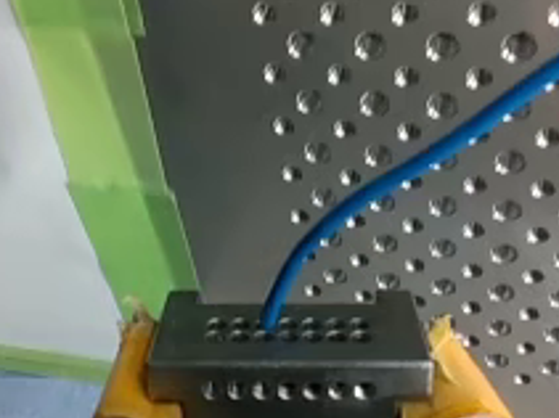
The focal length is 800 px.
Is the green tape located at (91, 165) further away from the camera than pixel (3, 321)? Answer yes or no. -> No.
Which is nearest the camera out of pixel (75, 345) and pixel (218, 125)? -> pixel (218, 125)
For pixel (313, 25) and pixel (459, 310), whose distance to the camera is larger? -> pixel (459, 310)
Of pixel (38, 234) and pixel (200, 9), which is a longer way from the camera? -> pixel (38, 234)
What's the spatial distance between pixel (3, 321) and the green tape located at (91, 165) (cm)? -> 14.2
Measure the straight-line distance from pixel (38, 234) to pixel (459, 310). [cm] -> 17.7
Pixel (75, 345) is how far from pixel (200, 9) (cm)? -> 21.9
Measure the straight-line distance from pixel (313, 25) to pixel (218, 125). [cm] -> 5.4
